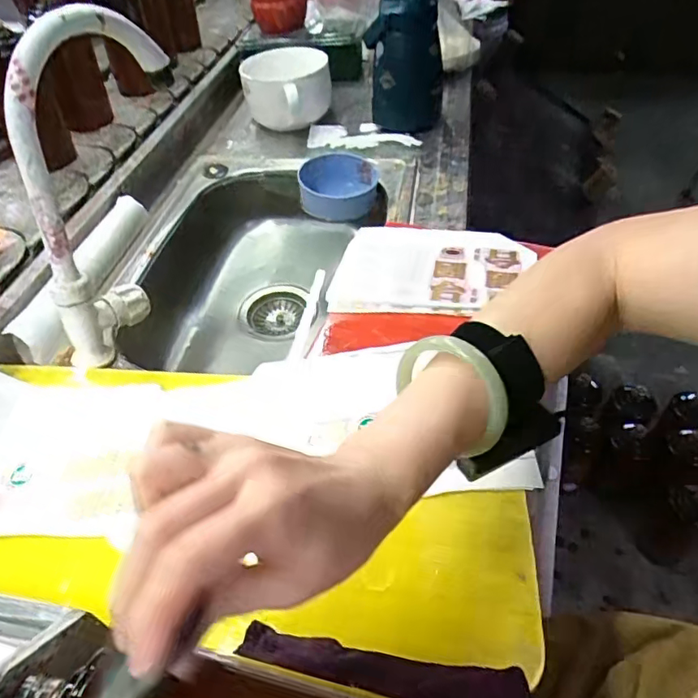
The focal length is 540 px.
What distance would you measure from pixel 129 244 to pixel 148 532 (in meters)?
0.549

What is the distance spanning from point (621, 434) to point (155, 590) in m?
0.986

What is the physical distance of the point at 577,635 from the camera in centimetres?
46.0

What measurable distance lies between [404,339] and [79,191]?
52.2 cm

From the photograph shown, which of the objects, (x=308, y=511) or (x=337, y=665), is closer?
(x=308, y=511)

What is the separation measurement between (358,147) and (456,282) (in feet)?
1.268

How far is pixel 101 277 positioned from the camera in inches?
24.35

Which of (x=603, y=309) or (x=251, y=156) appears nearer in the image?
(x=603, y=309)

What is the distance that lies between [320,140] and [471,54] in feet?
1.238

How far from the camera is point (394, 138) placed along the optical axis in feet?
2.813

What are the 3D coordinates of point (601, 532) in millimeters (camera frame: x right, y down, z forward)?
(475, 344, 1011)

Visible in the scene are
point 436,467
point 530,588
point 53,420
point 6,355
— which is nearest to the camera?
point 436,467

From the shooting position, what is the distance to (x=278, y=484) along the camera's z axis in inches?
8.79

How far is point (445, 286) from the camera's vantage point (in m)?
0.575

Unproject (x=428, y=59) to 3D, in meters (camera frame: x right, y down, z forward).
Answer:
(0.119, -0.430, 0.801)

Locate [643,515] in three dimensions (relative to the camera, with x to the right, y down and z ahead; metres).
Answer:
(0.542, 0.307, 0.992)

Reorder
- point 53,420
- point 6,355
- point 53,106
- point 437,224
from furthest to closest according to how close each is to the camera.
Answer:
1. point 53,106
2. point 437,224
3. point 6,355
4. point 53,420

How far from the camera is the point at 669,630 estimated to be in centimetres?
47.3

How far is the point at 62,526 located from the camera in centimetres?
41.4

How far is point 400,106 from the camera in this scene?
84.5 centimetres

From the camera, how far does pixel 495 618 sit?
34.8 cm

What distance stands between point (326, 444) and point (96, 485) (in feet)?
0.620

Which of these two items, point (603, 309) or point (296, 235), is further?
point (296, 235)
